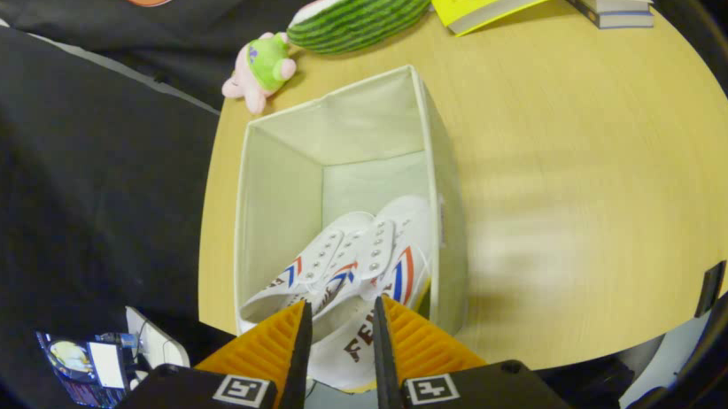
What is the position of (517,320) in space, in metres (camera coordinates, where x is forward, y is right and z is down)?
(0.197, 0.128, 0.109)

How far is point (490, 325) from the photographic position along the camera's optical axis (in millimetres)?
207

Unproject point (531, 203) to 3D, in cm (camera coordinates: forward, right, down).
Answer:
(21.1, 13.9, 0.0)

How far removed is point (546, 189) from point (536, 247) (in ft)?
0.181

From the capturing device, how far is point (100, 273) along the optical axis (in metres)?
0.535

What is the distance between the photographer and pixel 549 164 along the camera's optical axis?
0.207m

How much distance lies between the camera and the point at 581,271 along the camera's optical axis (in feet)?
0.586

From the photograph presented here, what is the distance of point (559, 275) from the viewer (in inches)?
7.41

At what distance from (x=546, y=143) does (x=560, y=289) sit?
5.49 inches

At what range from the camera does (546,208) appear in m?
0.204

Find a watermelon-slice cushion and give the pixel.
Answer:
(360, 13)

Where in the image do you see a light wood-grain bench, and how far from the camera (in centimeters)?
(591,158), 18.8 centimeters

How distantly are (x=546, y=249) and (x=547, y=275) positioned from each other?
2.5cm

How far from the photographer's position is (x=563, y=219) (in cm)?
19.5

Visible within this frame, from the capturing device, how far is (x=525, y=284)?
0.201 metres
